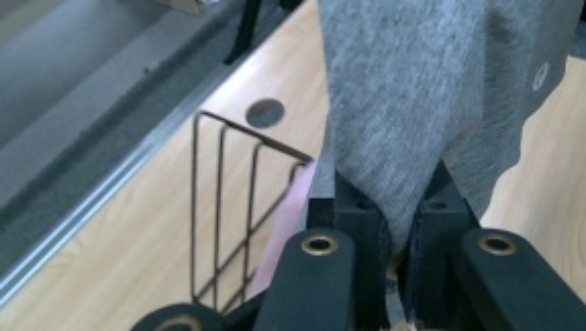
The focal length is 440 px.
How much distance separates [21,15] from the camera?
1.260 metres

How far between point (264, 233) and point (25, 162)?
124.8 centimetres

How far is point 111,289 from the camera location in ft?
1.505

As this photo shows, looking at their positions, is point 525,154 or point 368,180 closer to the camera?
point 368,180

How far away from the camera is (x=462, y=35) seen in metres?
0.075

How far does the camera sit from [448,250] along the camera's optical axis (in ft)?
0.250

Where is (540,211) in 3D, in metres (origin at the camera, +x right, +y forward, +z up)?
(0.239, 0.408, -0.045)

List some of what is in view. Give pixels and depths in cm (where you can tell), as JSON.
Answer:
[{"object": "wire rack", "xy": [237, 201]}, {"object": "grey cloth", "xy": [425, 48], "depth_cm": 7.4}]

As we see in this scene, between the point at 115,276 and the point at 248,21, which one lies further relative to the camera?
the point at 248,21

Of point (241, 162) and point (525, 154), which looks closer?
point (525, 154)

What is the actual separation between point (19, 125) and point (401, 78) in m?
1.719

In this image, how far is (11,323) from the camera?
1.507 feet

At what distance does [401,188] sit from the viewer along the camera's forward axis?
0.270ft

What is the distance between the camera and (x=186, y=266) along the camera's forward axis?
456mm

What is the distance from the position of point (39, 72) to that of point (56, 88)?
0.133m

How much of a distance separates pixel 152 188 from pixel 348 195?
468 mm

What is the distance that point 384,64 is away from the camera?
0.074 meters

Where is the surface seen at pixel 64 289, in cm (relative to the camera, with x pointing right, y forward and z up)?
(-22.6, 47.0, -12.3)
